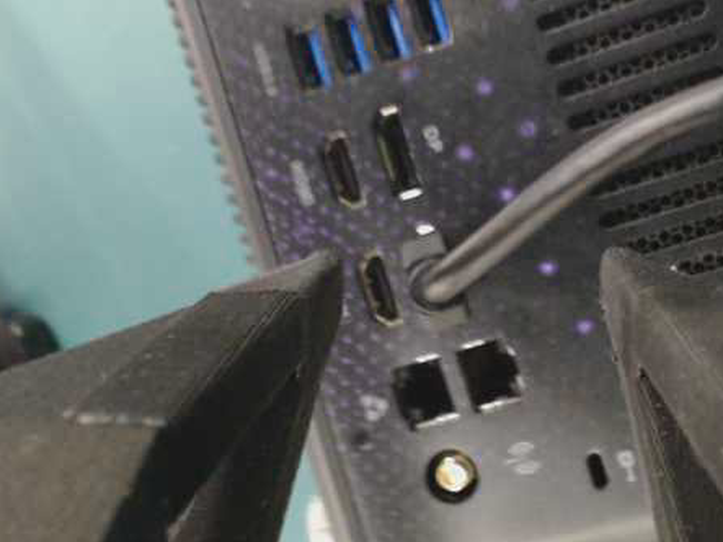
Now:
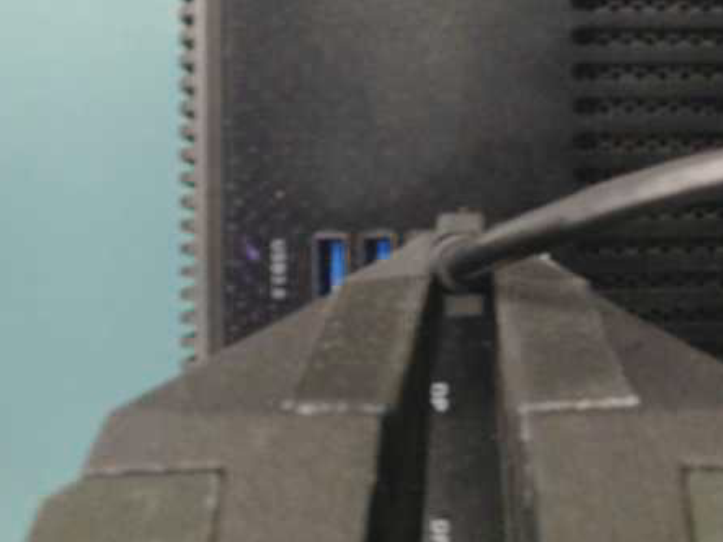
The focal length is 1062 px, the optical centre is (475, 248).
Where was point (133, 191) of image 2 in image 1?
hidden
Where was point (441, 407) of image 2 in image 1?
[437, 147]
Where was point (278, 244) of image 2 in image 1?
[258, 46]
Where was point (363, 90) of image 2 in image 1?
out of view
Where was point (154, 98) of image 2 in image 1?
hidden
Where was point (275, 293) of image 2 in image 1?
[268, 90]
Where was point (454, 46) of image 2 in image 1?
out of view
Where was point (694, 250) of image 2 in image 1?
out of view
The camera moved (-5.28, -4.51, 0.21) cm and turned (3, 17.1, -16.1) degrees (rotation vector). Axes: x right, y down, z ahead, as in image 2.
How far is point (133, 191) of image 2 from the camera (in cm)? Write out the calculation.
Match in image 1: hidden, so can't triangulate
Estimated depth ≈ 33.1 cm
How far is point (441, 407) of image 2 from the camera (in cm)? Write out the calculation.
Match in image 1: (437, 147)
Lens distortion: small
With the camera's turn undone = (437, 147) rotated by (-3, -17.1, 16.1) degrees = (135, 146)
Disparity in x = 135 − 441 = -306 px
Pixels from centre = 135 − 475 = -340 px
Depth = (focal length × move right − pixels from centre × move ahead) / disparity = (1062 × (-5.28) − (-340) × 0.21) / (-306) = (-5607.36 − (-71.4)) / (-306) = -5535.96 / (-306) = 18.1 cm
